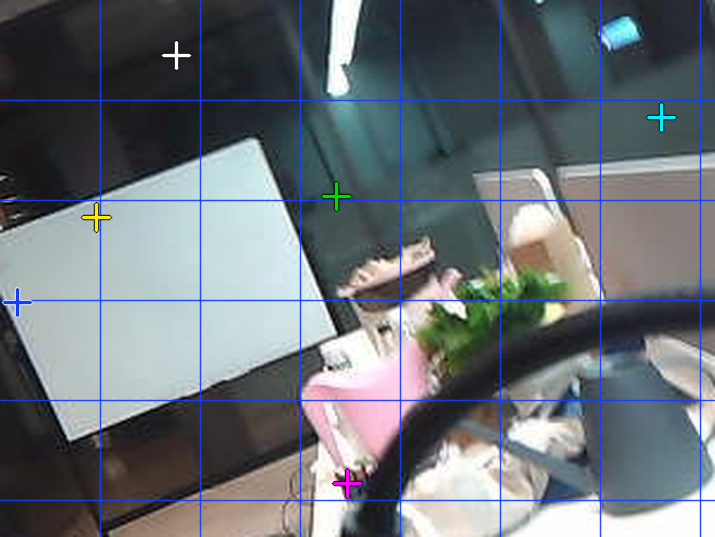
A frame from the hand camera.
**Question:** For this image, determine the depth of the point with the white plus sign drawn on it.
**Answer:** 5.66 m.

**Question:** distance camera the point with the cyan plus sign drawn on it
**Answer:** 5.49 m.

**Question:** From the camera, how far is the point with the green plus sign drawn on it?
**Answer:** 5.68 m.

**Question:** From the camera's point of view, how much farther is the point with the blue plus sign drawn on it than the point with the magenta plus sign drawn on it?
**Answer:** 2.74 m.

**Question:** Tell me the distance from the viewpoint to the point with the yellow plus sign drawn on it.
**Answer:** 4.54 m.

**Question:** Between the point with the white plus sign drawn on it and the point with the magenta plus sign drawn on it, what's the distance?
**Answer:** 4.22 m.

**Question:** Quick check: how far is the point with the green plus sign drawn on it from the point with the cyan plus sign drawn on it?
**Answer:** 1.72 m.

